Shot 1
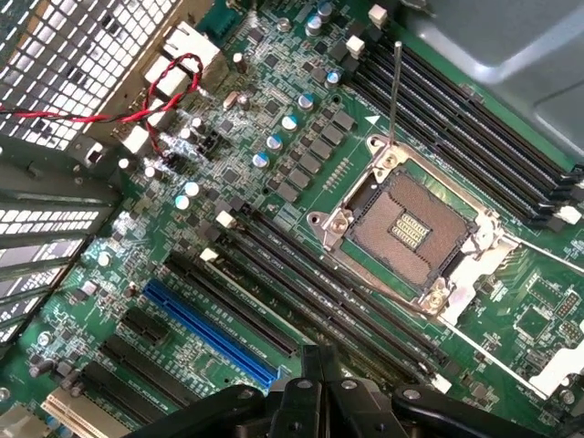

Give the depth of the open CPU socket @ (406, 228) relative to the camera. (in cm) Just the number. 20.9
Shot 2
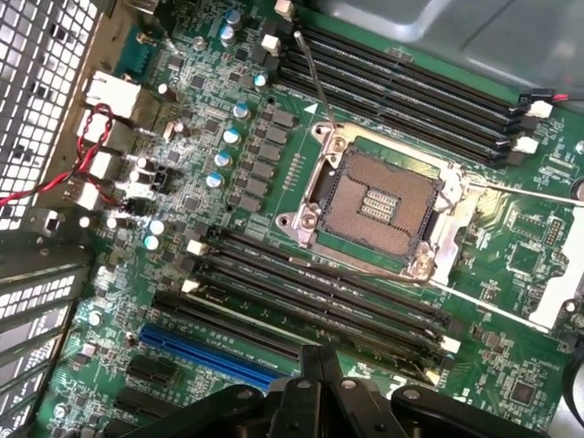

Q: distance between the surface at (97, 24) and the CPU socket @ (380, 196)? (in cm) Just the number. 16.9
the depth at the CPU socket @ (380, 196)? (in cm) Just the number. 20.7
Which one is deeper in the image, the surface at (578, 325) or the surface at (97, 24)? surface at (578, 325)
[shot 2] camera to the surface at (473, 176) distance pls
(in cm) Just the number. 20.7
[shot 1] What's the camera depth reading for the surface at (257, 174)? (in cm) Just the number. 20.8
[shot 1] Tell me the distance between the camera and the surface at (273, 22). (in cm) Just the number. 20.6
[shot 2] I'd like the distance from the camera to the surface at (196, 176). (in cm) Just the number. 20.8
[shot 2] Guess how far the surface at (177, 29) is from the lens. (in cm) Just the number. 20.6
